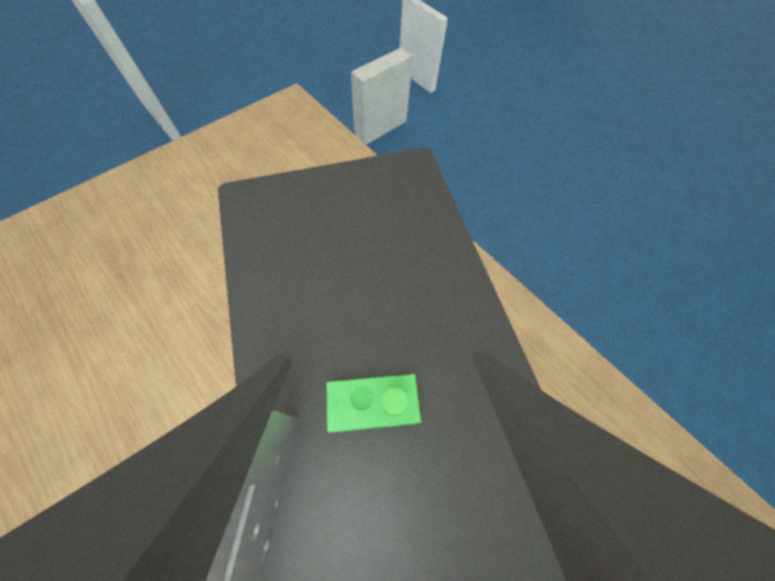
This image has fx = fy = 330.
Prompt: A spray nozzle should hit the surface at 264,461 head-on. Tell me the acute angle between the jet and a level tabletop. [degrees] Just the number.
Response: 0

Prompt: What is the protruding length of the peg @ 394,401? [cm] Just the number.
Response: 3

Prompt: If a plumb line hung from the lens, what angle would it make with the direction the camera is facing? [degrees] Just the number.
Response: 25

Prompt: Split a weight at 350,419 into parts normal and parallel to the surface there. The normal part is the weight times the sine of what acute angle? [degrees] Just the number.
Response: 90

